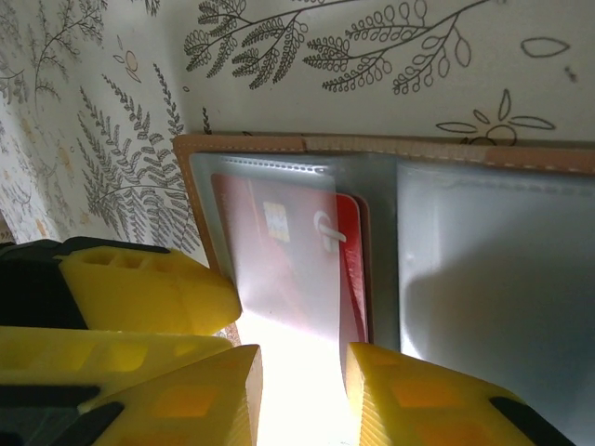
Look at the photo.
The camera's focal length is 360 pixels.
Question: Tell me: the red credit card @ (280, 255) or the surface at (546, 367), which is nearer the camera?
Answer: surface at (546, 367)

Question: Estimate the distance that separates the surface at (75, 386) and the red credit card @ (280, 255). Give it in meters. Round it. Leave out the unit.
Answer: 0.06

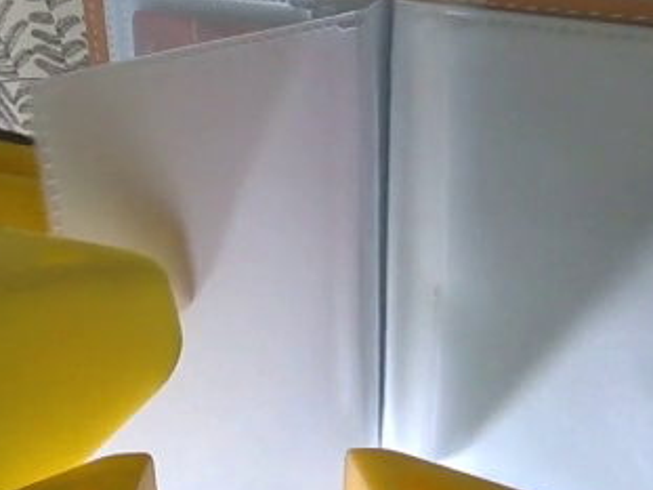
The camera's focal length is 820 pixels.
Question: Tell me: the surface at (204, 135) or the surface at (563, 446), which is nearer the camera?
Answer: surface at (204, 135)

Question: Estimate the distance that separates the surface at (387, 316) and the surface at (278, 266). Give it in meters. Round it. Leave out the unit.
Answer: 0.03

